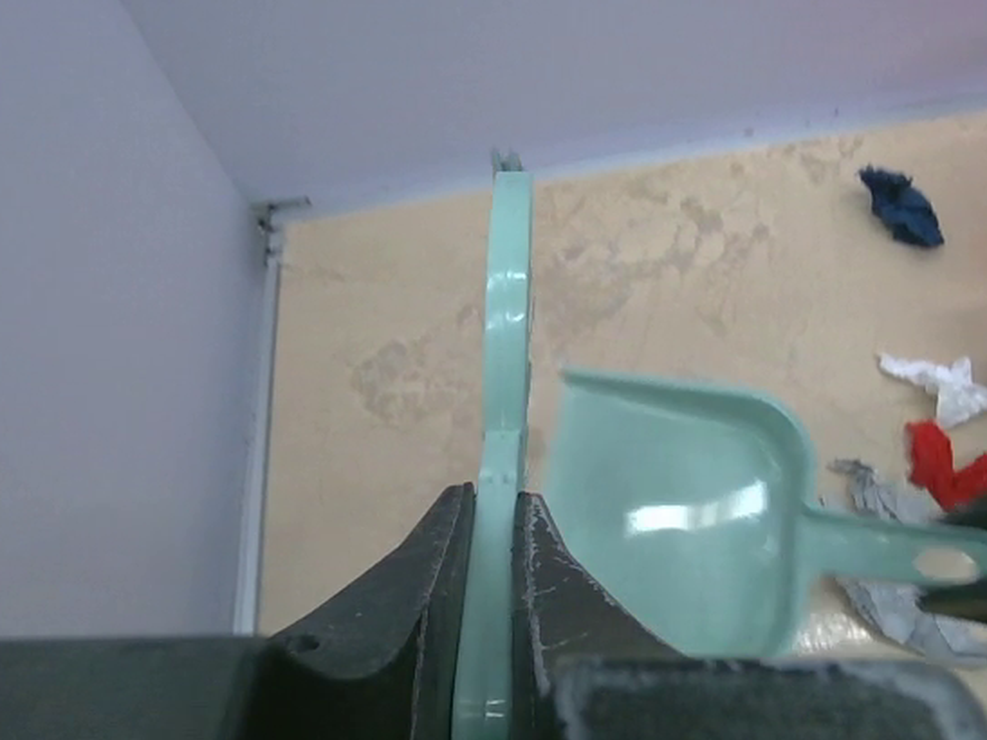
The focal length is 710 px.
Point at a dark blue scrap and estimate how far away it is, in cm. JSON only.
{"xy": [901, 206], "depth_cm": 60.7}
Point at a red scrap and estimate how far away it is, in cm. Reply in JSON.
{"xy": [951, 486], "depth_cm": 50.0}
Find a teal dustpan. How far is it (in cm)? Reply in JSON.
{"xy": [679, 482], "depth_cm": 35.0}
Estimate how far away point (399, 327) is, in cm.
62.1
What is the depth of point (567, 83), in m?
0.63
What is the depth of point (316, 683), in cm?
4.1
